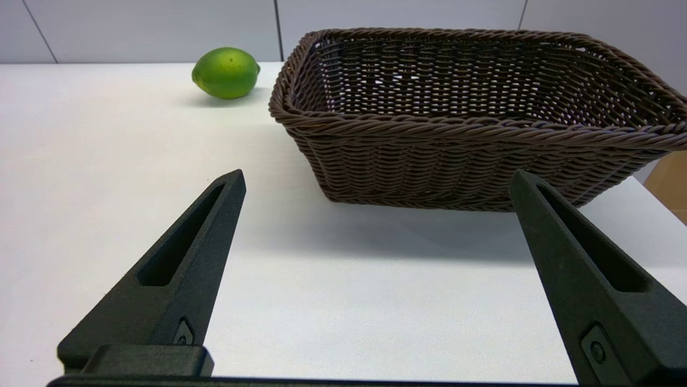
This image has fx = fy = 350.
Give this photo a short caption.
Lime and woven basket on a table

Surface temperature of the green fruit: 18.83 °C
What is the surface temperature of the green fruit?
The green fruit's surface temperature is 18.83 °C.

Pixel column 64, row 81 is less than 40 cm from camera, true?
No.

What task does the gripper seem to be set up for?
Possibly putting the lime in the basket

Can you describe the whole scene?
A dark brown woven basket sits on a white tabletop, with a green lime to its left near the back edge. Two black gripper fingers reach in from the bottom corners of the view. Behind the table is a pale, panelled surface.

